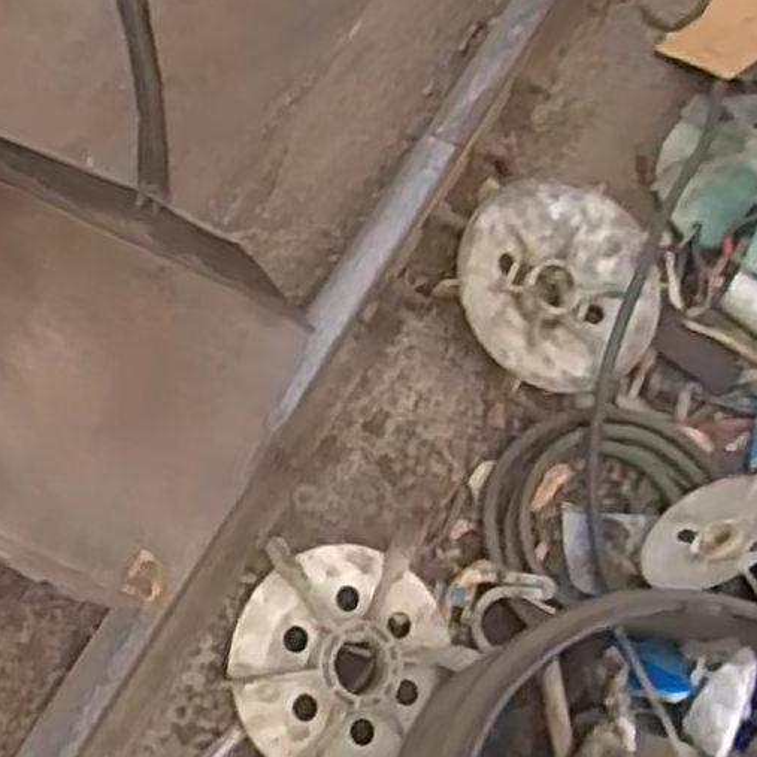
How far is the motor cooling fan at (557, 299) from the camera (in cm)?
105.2
